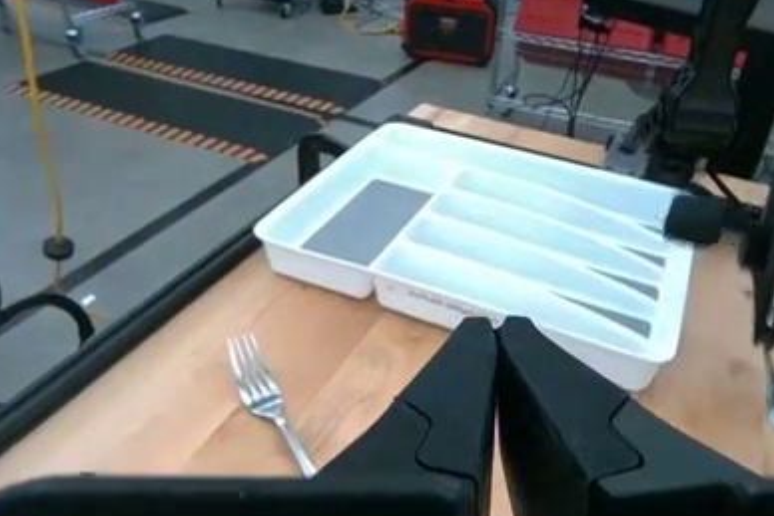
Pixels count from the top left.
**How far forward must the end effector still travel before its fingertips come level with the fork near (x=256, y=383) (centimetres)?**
33.6 cm

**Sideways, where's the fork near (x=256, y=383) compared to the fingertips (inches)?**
left: 5.9 in

